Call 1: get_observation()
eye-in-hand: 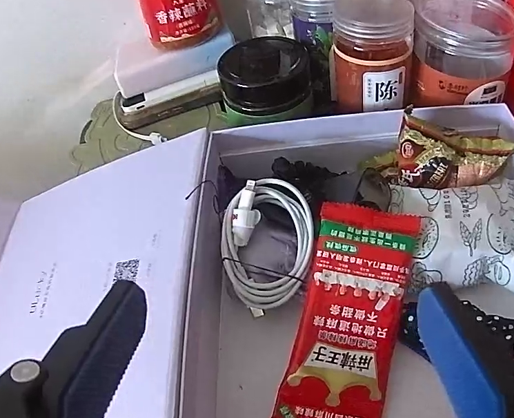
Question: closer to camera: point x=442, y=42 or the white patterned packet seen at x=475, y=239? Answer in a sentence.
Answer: The closer one is the white patterned packet seen at x=475, y=239.

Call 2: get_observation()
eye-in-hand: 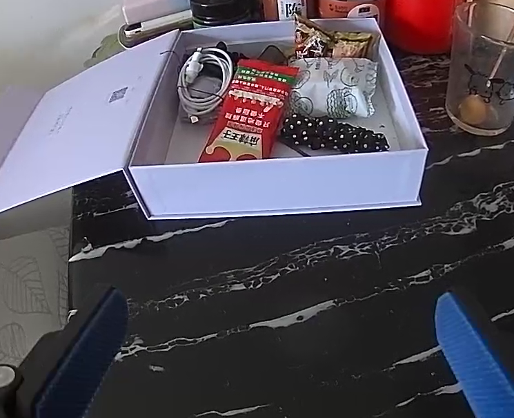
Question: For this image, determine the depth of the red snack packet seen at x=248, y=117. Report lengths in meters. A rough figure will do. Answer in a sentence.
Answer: That's 0.37m.

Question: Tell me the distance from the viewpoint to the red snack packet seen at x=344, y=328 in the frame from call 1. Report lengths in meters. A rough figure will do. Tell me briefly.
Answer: 0.22m, roughly.

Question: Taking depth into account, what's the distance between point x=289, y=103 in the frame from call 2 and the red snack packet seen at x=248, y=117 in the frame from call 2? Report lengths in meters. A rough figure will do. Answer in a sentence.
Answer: My estimate is 0.04m.

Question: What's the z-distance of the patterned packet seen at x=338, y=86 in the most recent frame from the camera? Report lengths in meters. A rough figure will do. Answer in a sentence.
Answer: I'd say 0.37m.

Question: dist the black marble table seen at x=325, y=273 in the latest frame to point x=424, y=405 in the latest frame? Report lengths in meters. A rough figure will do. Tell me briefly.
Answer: Around 0.12m, point to point.

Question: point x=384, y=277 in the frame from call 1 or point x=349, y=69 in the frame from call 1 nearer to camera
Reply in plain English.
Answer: Point x=384, y=277 in the frame from call 1, by the look of it.

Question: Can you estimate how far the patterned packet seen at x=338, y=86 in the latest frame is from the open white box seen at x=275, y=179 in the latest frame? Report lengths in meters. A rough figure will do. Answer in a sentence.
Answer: I get 0.12m.

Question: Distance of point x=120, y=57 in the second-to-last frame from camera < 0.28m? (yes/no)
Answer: No.

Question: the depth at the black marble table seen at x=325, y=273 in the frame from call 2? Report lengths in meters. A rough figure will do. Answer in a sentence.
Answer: It's 0.30m away.

